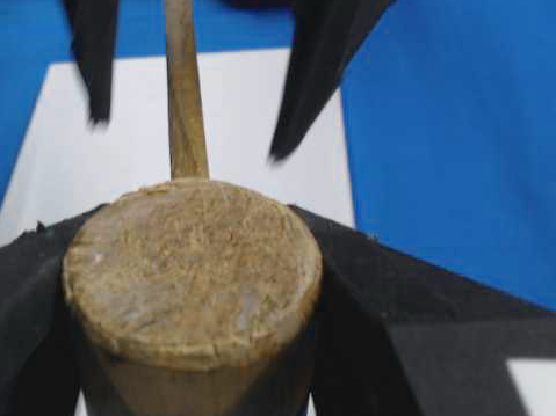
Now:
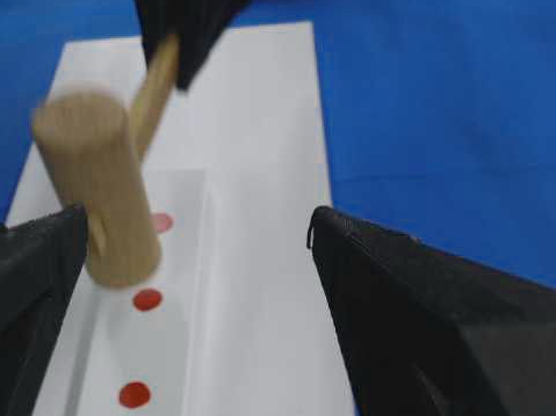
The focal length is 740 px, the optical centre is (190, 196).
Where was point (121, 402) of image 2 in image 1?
out of view
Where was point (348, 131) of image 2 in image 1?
[379, 186]
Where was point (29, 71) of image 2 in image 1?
[7, 96]
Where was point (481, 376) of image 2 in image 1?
on the gripper
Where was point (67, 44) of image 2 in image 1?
[51, 66]
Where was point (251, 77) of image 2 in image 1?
[263, 112]
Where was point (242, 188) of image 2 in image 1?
hidden
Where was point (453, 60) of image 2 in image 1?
[500, 98]
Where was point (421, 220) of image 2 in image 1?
hidden
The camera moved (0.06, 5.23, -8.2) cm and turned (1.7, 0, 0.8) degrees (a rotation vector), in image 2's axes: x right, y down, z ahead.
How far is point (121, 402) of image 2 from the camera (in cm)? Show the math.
Match in image 1: out of view, so can't triangulate
Estimated depth ≈ 37.0 cm
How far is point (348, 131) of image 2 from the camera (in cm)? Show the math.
Match in image 1: (379, 186)
Lens distortion: small
Corrected for the turn = (379, 186) rotated by (-1.7, 0, -0.8) degrees = (379, 205)
Shift in y = 205 − 131 = 74 px
Pixels from centre = 205 − 196 = 9 px
Depth = (focal length × move down − pixels from centre × move ahead) / shift = (740 × 5.23 − 9 × (-8.2)) / 74 = (3870.2 − (-73.8)) / 74 = 3944 / 74 = 53.3 cm
